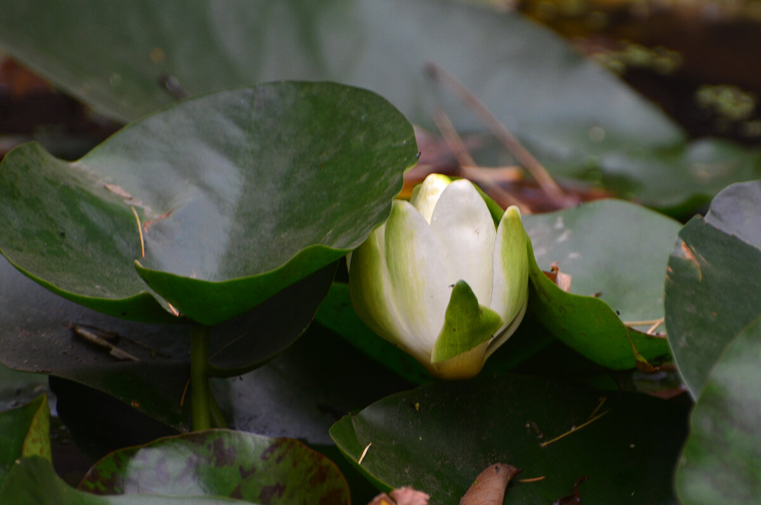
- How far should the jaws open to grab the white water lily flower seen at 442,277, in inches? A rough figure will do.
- 2 in
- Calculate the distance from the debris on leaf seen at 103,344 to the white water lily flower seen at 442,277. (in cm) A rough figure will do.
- 13 cm
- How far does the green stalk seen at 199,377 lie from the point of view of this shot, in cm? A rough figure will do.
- 28 cm
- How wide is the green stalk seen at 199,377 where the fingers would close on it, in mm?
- 6 mm
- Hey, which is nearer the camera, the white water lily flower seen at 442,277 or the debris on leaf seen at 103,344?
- the white water lily flower
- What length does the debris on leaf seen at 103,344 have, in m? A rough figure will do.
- 0.03 m
